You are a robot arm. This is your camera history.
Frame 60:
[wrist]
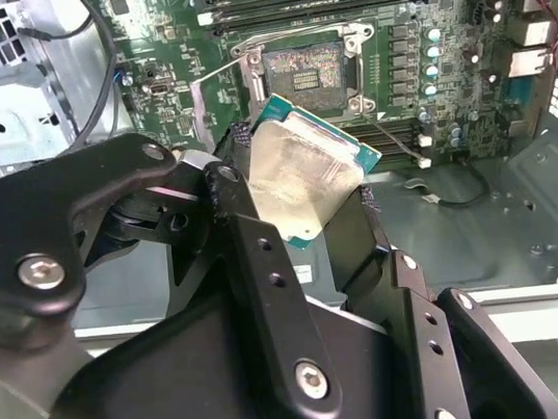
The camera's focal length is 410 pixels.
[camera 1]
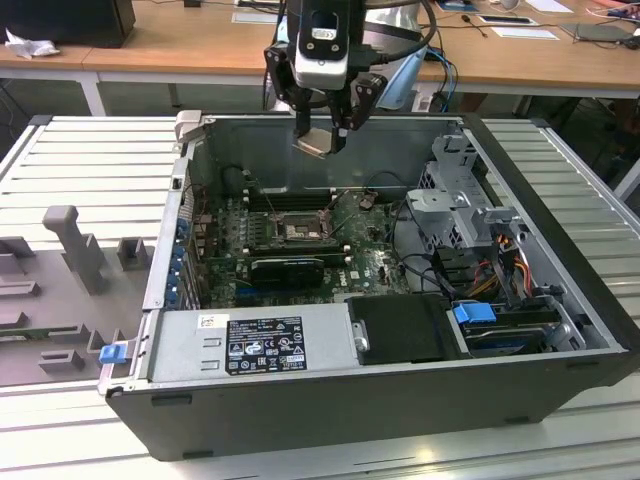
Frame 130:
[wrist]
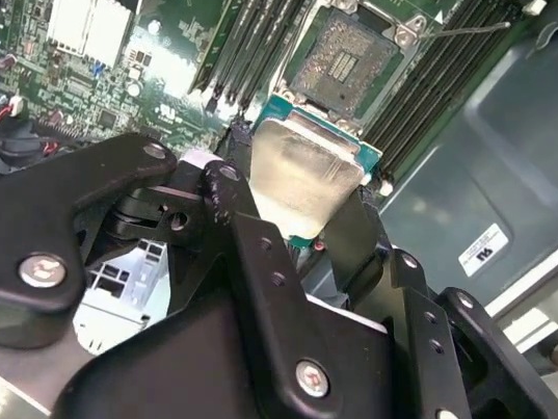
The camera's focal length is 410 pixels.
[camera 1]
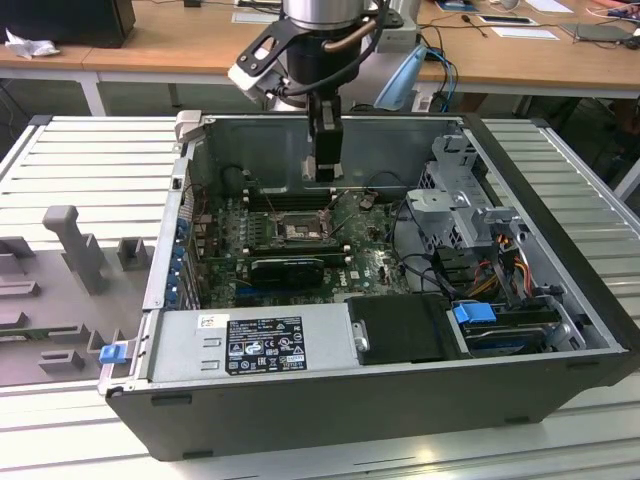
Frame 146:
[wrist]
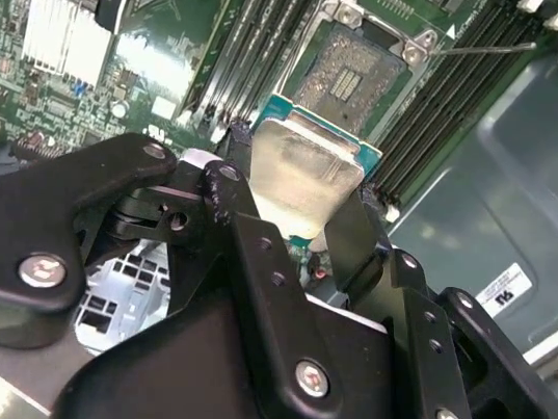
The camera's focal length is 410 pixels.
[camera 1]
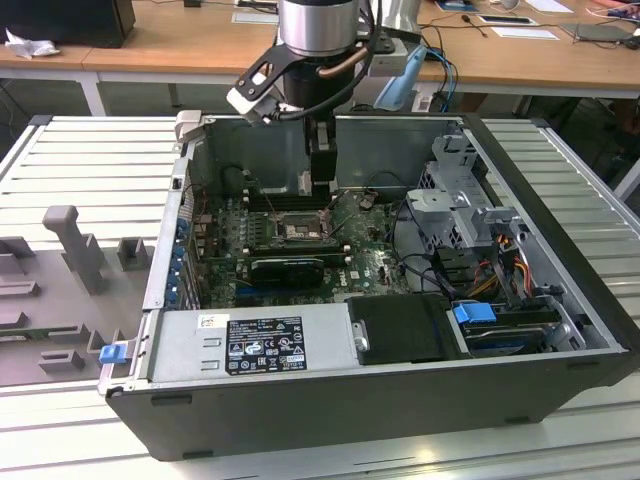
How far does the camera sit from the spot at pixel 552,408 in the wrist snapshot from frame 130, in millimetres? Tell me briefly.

88 mm, roughly.

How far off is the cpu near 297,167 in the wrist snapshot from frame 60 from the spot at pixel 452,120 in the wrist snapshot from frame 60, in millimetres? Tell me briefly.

About 235 mm, straight-line.

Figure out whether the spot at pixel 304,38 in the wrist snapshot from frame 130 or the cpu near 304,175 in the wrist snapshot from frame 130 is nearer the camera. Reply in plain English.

Should be the cpu near 304,175 in the wrist snapshot from frame 130.

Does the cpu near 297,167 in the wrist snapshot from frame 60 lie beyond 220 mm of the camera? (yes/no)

No.

